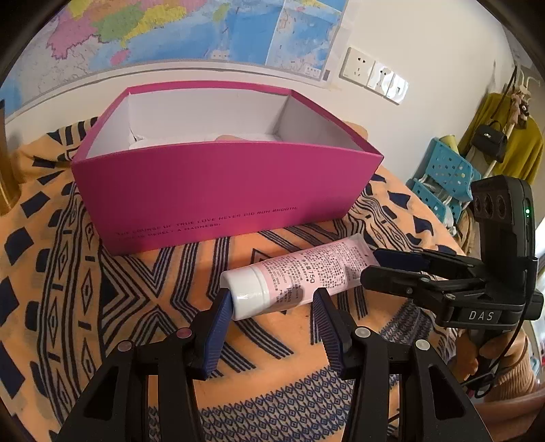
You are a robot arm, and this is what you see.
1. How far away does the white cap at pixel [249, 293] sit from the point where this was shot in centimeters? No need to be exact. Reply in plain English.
Roughly 12 cm.
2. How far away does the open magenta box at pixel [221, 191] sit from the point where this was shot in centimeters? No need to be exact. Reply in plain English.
Roughly 16 cm.
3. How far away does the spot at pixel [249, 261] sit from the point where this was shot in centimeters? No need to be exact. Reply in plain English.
Roughly 20 cm.
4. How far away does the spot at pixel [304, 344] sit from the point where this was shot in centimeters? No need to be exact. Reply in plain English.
Roughly 15 cm.
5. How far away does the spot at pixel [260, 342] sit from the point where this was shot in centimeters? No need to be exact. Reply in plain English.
Roughly 15 cm.
